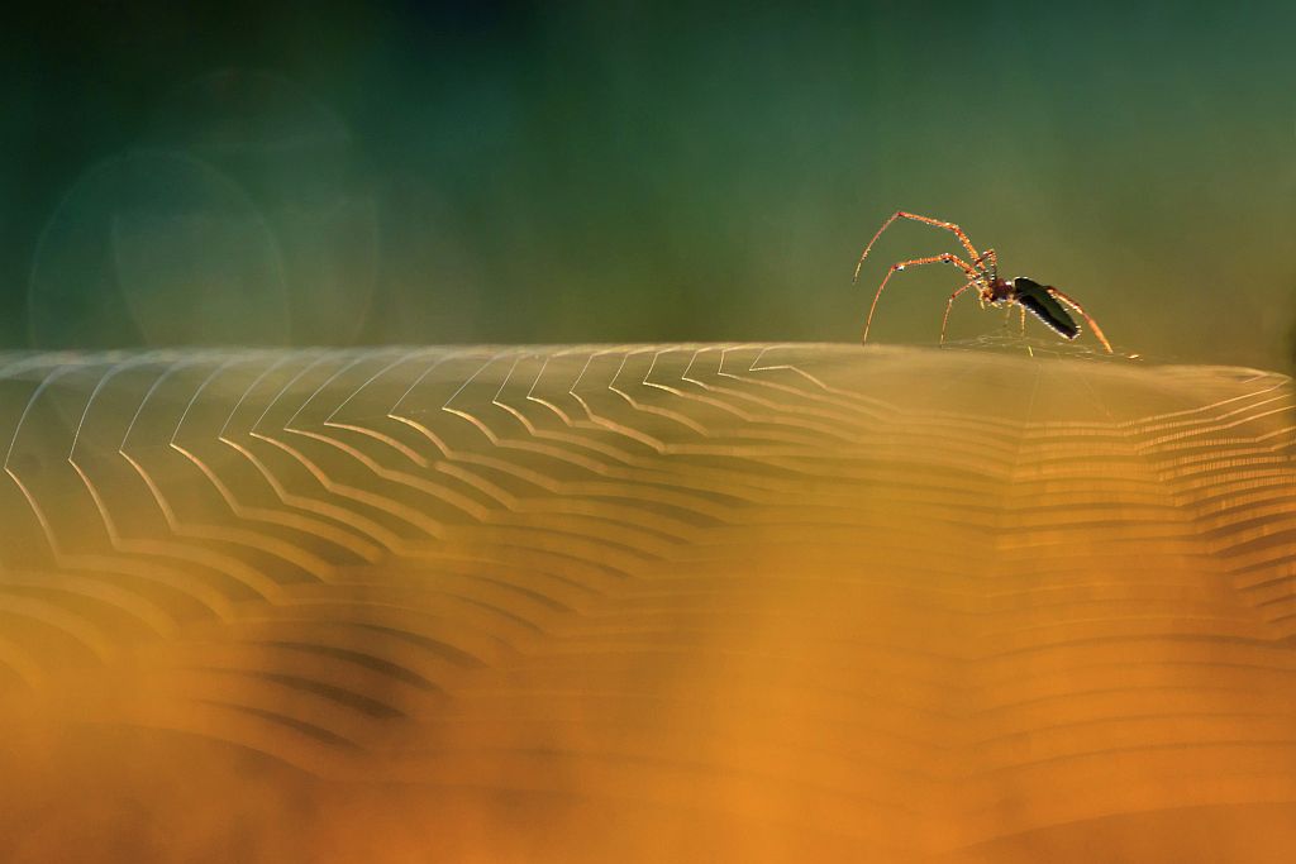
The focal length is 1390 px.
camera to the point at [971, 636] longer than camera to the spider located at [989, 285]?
No.
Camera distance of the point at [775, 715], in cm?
The estimated depth of the point at [775, 715] from the camera is 6.4 cm.
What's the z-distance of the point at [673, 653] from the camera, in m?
Measured from the camera, the point at [673, 653] is 0.067 m away.
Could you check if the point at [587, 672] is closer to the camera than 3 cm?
No.
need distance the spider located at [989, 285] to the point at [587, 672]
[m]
The straight-line distance between the spider located at [989, 285] and the point at [587, 672] is 0.072 m.
